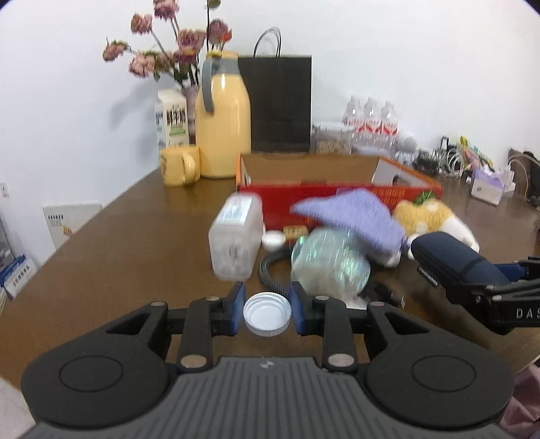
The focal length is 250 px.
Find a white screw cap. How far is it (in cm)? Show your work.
Location: (267, 317)
Edges: (267, 291), (267, 337)
Apparent span = 337 - 291 = 46 px
Actual span ≈ 2.4 cm
Depth = focal length * actual span / apparent span = 250 * 2.4 / 46 = 13.0 cm
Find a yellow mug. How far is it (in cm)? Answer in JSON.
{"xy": [179, 165], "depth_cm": 51.9}
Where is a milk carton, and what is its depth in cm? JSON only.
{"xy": [172, 118], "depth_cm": 59.4}
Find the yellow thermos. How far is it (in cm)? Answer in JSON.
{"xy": [222, 118], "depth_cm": 53.2}
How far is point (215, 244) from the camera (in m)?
0.236
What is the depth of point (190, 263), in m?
0.282
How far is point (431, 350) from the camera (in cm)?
5.6
